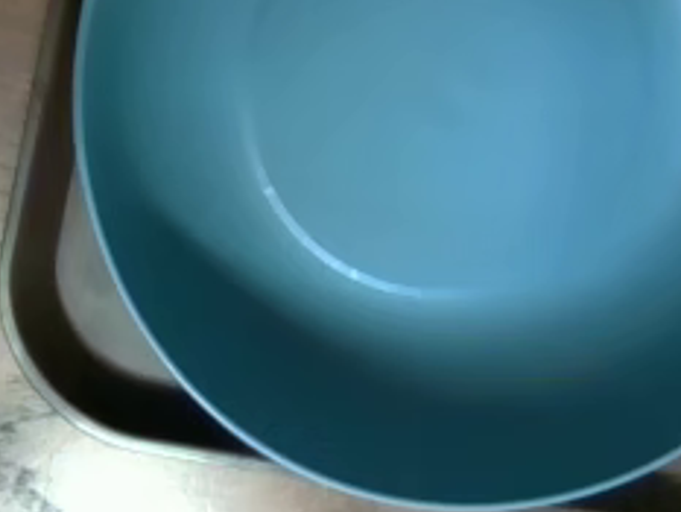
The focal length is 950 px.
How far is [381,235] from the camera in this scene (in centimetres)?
27.2

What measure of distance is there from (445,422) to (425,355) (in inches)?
0.81

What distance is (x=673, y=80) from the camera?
277mm

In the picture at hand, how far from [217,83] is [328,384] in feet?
0.285

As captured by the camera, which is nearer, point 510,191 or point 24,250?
point 24,250

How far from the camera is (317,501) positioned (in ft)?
0.963

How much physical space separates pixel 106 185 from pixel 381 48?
0.292 ft

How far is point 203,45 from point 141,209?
46mm

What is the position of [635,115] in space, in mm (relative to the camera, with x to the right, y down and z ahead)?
(83, -40, 279)

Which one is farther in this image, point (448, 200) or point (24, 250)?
point (448, 200)

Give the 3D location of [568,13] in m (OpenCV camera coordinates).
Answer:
(0.063, -0.068, 0.269)

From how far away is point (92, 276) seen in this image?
25.9 centimetres

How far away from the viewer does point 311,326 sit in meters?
0.269

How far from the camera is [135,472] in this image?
27.9cm

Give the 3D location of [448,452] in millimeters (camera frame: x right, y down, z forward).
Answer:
(28, 52, 261)

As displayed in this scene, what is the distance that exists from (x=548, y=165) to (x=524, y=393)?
0.213 ft

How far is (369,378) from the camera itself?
0.888ft

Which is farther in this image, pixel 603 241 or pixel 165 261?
pixel 603 241

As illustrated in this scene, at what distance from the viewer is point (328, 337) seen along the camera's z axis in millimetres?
270

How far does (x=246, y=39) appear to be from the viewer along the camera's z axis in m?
0.249

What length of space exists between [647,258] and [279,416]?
11.8 cm
